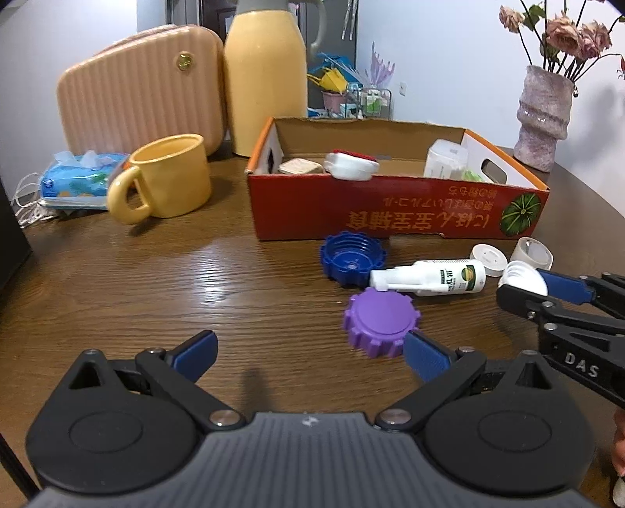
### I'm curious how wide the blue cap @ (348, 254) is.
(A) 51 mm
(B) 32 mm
(A) 51 mm

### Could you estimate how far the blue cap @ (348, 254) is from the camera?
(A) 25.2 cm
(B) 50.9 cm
(A) 25.2 cm

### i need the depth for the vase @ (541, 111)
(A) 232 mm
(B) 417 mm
(B) 417 mm

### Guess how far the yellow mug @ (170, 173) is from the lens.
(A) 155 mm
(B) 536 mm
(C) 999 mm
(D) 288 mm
(D) 288 mm

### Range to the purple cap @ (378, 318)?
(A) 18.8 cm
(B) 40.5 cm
(A) 18.8 cm

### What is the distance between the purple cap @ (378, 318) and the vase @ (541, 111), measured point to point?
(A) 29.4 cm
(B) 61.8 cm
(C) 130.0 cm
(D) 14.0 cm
(B) 61.8 cm

